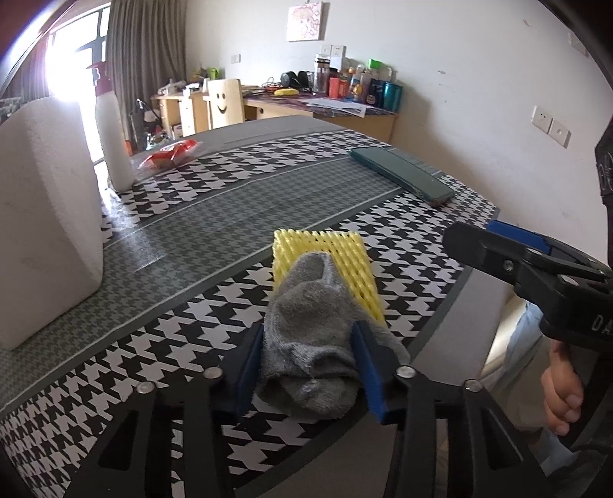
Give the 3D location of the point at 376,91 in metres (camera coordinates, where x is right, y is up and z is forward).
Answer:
(0.322, 0.825, 0.847)

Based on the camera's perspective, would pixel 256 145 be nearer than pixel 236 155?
No

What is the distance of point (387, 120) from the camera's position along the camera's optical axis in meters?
0.875

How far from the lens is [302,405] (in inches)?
3.57

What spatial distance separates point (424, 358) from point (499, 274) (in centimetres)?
7.9

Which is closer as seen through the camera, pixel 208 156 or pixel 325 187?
pixel 325 187

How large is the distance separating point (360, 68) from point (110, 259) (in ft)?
4.123

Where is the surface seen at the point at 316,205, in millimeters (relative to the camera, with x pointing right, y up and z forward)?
(8, 63, 234)

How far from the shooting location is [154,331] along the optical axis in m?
0.127

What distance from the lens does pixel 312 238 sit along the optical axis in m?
0.173

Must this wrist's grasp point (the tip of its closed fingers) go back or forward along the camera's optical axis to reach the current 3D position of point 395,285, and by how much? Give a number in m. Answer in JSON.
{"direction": "forward", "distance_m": 0.040}

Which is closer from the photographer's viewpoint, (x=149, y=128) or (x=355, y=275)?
(x=355, y=275)

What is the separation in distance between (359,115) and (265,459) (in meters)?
0.866

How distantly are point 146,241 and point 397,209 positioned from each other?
0.261m

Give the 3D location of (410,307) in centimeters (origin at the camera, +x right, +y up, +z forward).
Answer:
(7.4, -2.9, 15.8)

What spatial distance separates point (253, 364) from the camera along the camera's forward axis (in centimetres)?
8.8

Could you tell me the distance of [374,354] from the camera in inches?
3.46

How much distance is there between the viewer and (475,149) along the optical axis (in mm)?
730

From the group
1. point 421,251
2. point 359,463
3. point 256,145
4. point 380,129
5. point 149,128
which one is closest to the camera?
point 359,463

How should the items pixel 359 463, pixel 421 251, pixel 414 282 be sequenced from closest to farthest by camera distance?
pixel 359 463
pixel 414 282
pixel 421 251

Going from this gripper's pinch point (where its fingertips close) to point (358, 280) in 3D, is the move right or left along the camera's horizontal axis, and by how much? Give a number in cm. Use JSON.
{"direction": "right", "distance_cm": 3.4}

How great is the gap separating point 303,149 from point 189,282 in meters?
0.282

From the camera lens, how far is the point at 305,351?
0.095 meters

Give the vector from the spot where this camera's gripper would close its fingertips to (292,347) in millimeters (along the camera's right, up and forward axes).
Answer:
(-6, 0, -33)

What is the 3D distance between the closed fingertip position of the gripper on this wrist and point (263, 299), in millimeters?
40

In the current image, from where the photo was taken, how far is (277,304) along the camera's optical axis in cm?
11.4

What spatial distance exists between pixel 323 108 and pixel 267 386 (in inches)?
31.49
